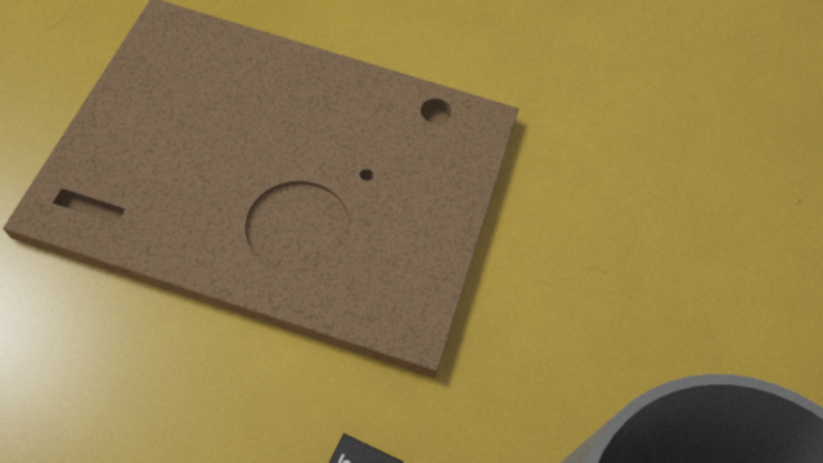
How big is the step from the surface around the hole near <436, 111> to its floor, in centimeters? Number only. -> 1
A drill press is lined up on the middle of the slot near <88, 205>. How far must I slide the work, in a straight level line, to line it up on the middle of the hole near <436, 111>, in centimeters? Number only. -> 17
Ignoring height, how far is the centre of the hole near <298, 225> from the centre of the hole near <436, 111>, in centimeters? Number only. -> 9
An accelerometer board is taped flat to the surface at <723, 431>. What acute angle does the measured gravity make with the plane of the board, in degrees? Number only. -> 0
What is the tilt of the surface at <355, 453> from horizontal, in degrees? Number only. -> 0
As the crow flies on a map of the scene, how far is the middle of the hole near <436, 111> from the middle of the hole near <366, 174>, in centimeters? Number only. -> 5
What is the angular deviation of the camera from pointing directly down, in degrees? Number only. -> 28
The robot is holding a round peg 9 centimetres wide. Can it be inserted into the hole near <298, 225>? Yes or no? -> No.
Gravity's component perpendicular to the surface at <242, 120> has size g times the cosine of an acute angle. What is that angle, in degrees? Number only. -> 0
